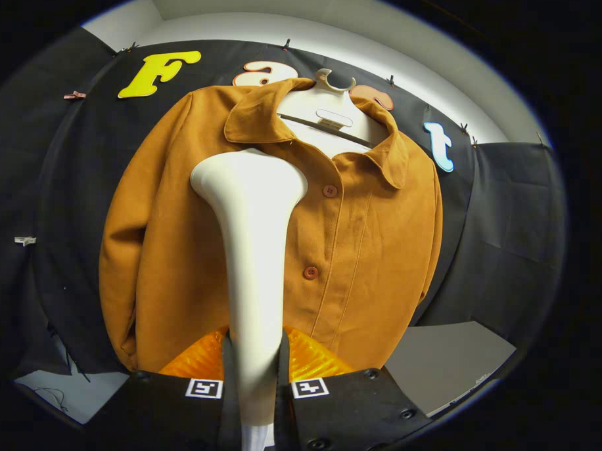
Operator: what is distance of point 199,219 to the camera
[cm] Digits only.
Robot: 18.5
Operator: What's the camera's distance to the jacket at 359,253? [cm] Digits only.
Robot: 23.2
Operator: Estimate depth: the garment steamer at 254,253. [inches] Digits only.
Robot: 4.6
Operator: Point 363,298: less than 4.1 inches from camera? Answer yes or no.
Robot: no
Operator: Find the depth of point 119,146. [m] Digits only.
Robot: 0.451
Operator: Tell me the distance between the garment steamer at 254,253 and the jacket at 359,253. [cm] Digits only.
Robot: 14.8
